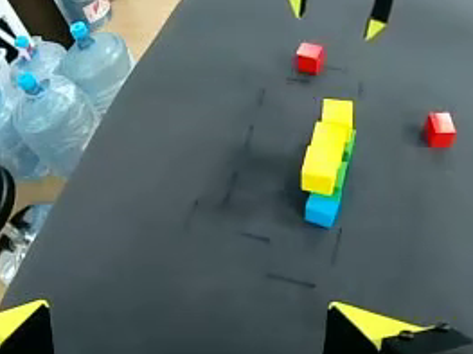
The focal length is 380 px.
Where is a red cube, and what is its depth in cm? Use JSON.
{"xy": [310, 54], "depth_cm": 47.5}
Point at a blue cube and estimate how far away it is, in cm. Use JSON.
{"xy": [322, 207], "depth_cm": 35.5}
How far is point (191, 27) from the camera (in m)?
0.617
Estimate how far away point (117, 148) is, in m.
0.504
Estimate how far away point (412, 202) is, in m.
0.360
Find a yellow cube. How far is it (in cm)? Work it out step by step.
Pixel: (319, 171)
Endpoints: (314, 193), (326, 148)
Apparent size = √((326 − 314)² + (193 − 148)²) = 47 px
Real size ≈ 4.2 cm
Depth = focal length × real size ÷ apparent size = 380 × 4.2 ÷ 47 = 34.0 cm
